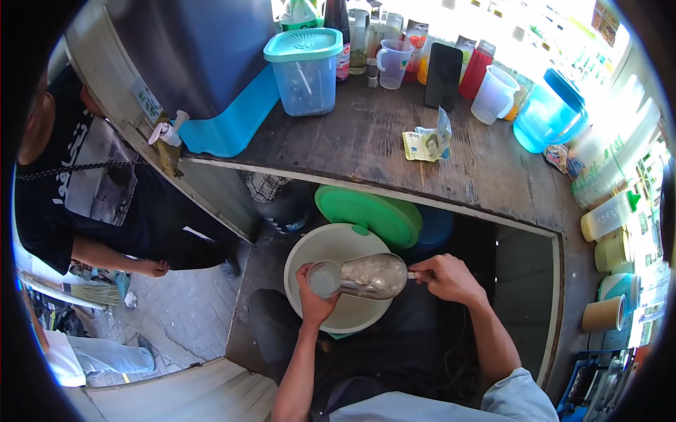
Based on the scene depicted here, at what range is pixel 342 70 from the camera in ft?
1.380

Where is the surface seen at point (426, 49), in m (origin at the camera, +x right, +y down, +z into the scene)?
(0.198, -0.403, 0.392)

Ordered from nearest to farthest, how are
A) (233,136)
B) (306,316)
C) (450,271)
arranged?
(450,271) < (233,136) < (306,316)

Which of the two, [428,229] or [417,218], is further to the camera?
[428,229]

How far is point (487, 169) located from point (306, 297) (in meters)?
0.472

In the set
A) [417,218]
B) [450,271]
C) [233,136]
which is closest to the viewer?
[450,271]

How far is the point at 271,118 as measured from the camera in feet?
1.356

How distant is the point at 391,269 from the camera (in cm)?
42.8

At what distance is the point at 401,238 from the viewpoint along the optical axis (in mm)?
636

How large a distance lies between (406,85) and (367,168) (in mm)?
300

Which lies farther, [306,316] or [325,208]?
[325,208]

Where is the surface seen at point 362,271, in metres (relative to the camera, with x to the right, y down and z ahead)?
(0.034, 0.121, 0.442)

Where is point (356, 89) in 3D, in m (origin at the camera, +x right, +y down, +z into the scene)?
(0.026, -0.299, 0.464)

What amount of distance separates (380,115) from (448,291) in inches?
14.23

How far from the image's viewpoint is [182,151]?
0.382 meters

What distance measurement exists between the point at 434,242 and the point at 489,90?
55.5 centimetres

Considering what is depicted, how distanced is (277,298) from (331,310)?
0.220 m

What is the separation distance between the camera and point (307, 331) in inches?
16.70

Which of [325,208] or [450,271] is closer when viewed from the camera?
[450,271]

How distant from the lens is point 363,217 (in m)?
0.652

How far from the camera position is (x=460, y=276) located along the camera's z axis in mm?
302

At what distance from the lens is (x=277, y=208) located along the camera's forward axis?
0.882 metres

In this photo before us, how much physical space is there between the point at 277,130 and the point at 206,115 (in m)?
0.153
